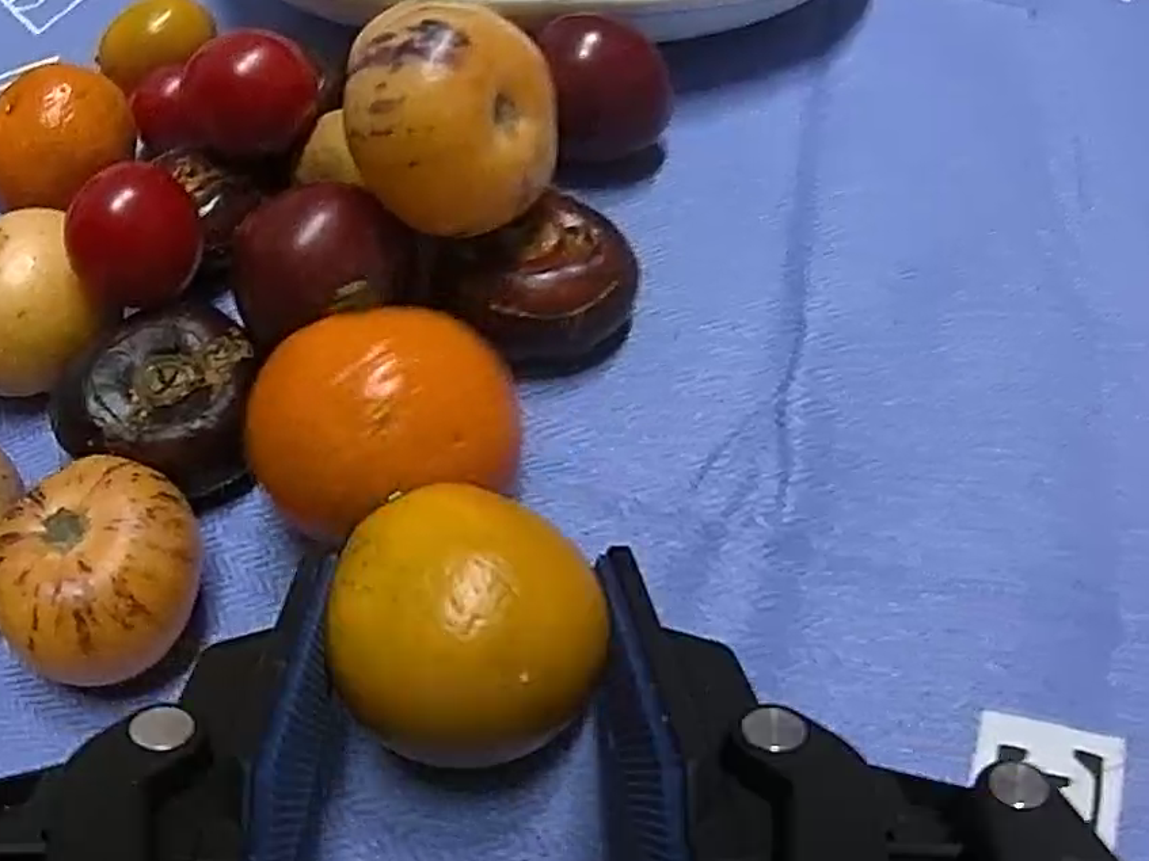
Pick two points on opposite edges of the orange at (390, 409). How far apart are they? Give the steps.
Real span ≈ 4.4 cm
Edge pixels: (247, 455), (507, 373)
Span in the image = sqrt((507 - 247)^2 + (455 - 373)^2) = 273 px
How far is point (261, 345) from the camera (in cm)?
16.6
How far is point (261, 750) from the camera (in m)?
0.076
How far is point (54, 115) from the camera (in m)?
0.194
